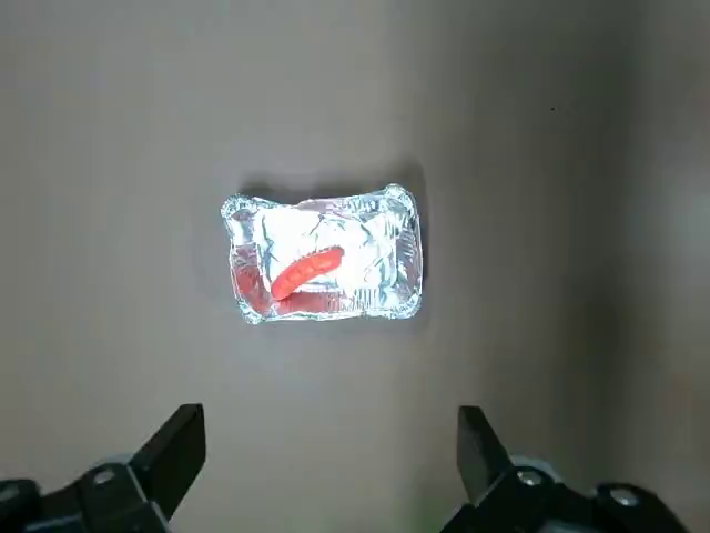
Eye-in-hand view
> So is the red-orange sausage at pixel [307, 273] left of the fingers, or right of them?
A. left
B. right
A.
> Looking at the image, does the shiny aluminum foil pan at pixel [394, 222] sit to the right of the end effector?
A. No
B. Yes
B.
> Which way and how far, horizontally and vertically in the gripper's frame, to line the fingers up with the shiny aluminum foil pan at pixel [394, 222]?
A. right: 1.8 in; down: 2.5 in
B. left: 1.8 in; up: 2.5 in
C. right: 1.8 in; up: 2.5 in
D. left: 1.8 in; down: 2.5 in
C.
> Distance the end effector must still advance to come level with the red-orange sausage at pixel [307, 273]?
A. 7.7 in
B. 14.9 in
B.
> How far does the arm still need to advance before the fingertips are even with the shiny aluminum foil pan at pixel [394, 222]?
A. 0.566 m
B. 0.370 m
B.
